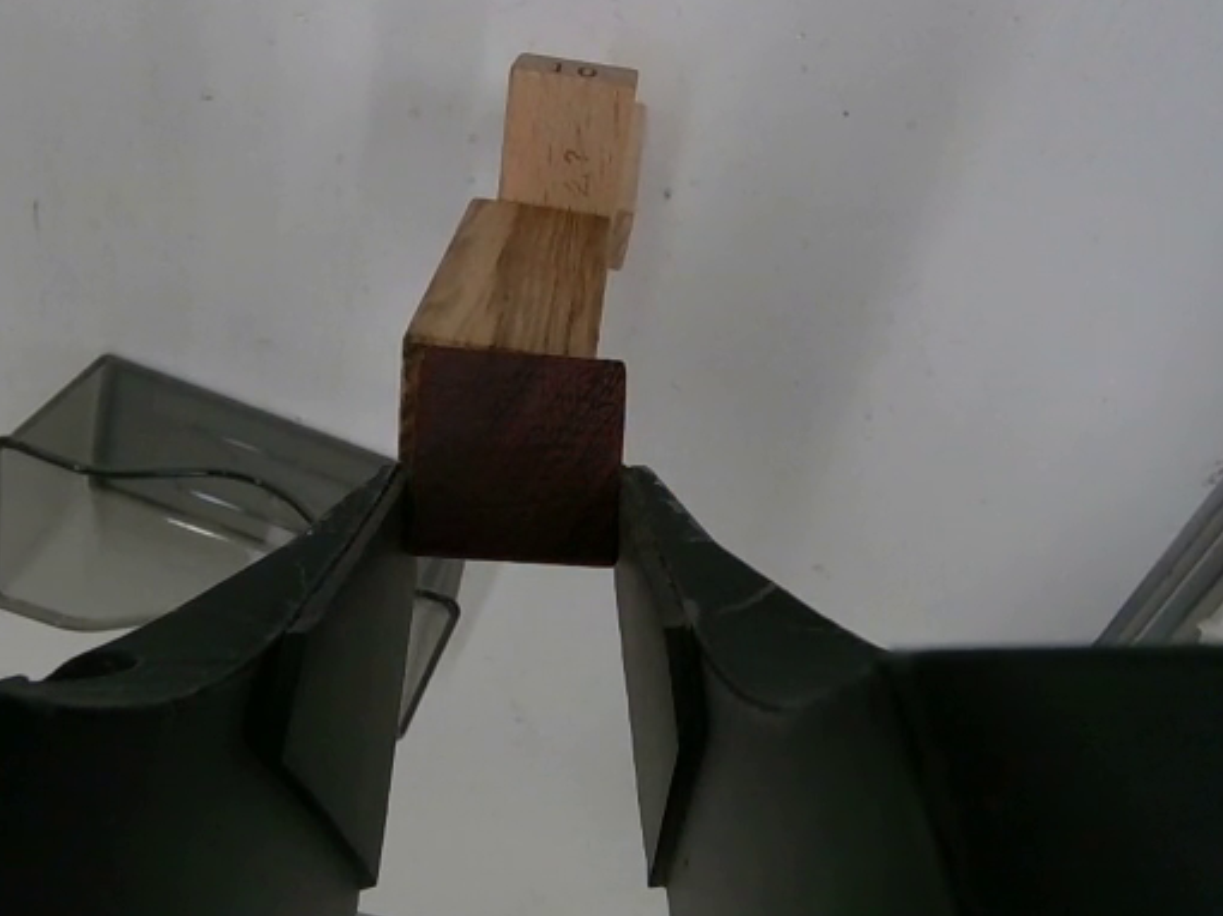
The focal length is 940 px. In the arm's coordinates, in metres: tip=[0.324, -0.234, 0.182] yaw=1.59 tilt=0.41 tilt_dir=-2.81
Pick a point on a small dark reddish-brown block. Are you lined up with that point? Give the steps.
Small dark reddish-brown block: at (511, 435)
Spot straight below the gripper: (512, 484)
Error right in the image: about 0.003 m
Error up in the image: about 0.017 m
Image right, in the arm's axes = (cos(yaw), sin(yaw)) = (cos(1.59), sin(1.59)) = (-0.019, 1.000)
Image up, in the arm's axes = (-sin(yaw), cos(yaw)) = (-1.000, -0.019)
Move = error right * image right + error up * image up = 0.003 * (-0.019, 1.000) + 0.017 * (-1.000, -0.019) = (-0.017, 0.003) m
Target = tip + move = (0.324, -0.234) + (-0.017, 0.003) = (0.307, -0.231) m
Distance to move = sqrt((-0.017)^2 + 0.003^2) = 0.017 m
Lined up (within 0.02 m)? 0.017 < 0.02, so yes
